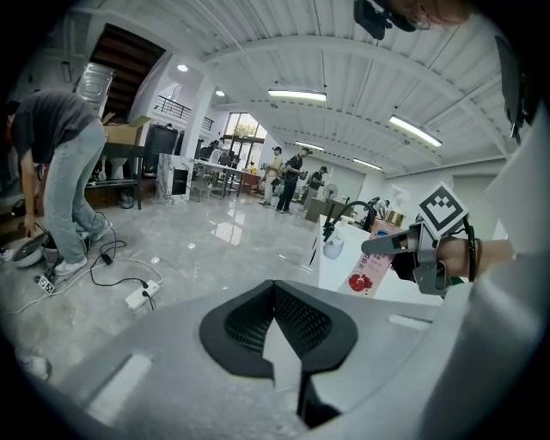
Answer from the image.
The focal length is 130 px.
Say how far pixel <271, 247> is from the tub wall at <333, 247>. Round it. Say it as you would aloud.
one hundred twenty-one centimetres

What's the distance from my viewpoint to pixel <198, 134>? Round it. Say it as you would aloud.
two hundred fifteen centimetres

From this vantage point, how far off is pixel <250, 131>? Round it. Say it as you would aloud.
four hundred seventy centimetres

